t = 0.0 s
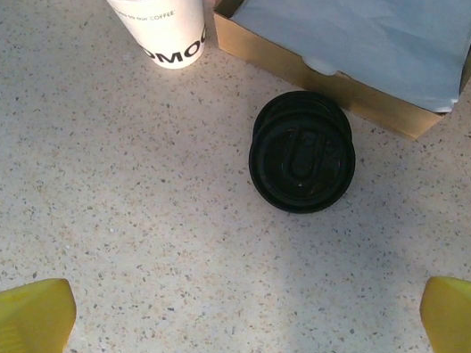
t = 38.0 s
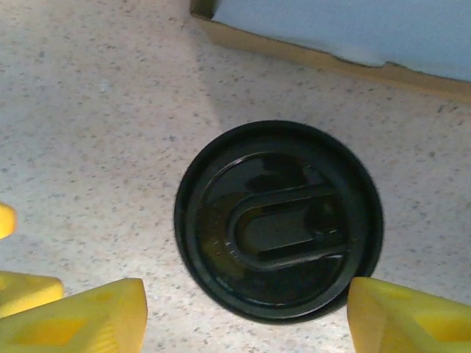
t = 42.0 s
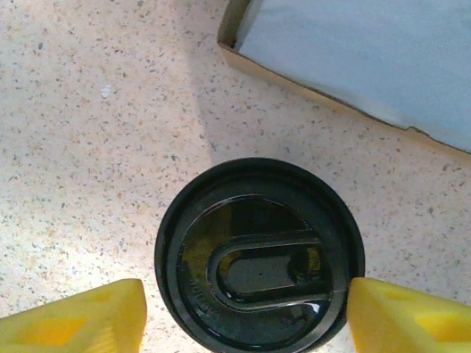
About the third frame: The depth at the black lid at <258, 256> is 134 mm.
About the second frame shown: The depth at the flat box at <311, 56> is 215 mm.
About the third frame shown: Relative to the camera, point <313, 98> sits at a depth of 225 mm.
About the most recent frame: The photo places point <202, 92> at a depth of 257 mm.
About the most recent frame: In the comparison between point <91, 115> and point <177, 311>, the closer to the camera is point <177, 311>.
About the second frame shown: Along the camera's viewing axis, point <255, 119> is 260 mm out.
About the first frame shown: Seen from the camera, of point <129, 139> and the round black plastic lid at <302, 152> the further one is point <129, 139>.
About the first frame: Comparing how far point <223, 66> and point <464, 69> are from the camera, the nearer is point <464, 69>.
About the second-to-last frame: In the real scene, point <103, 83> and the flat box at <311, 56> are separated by 169 mm, point to point.
